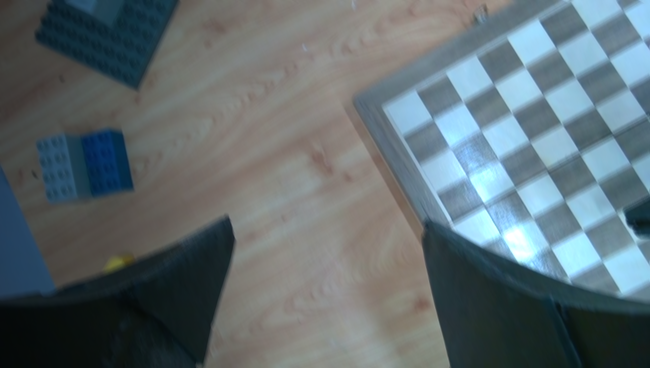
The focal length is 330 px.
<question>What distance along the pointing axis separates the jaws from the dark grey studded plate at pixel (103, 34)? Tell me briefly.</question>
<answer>261 mm more.</answer>
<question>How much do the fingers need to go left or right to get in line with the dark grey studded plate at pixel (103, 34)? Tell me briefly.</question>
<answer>Something like 239 mm to the left.</answer>
